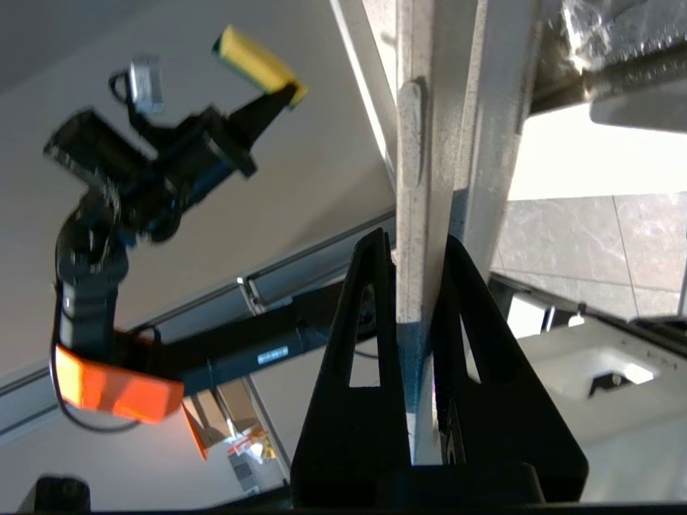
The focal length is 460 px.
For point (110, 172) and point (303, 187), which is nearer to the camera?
point (110, 172)

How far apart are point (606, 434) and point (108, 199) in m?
0.435

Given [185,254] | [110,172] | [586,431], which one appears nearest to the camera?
[586,431]

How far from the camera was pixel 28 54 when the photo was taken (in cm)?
62.5

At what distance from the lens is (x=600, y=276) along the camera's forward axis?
1509 mm

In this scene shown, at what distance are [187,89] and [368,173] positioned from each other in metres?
0.303

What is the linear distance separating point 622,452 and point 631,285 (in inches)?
50.86

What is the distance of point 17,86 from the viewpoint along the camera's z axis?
2.027ft

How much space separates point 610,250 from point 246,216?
1.245m

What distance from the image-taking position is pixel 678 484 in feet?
1.258

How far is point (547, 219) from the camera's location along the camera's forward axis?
167.0 centimetres

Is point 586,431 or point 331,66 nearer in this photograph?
point 586,431

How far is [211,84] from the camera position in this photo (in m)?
0.672

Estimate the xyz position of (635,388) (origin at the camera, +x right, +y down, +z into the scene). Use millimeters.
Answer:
(251, 113, 383)

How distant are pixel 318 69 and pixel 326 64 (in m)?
0.016

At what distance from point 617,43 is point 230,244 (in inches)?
24.52

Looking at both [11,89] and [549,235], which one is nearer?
[11,89]

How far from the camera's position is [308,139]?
2.402ft

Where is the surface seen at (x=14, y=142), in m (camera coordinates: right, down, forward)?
(-0.430, -0.151, 0.617)

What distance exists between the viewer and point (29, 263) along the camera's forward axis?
631 mm

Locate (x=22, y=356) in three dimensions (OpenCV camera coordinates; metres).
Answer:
(-0.436, 0.135, 0.640)

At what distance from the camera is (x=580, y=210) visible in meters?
1.511

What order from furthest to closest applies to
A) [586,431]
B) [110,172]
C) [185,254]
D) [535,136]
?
[185,254], [535,136], [110,172], [586,431]
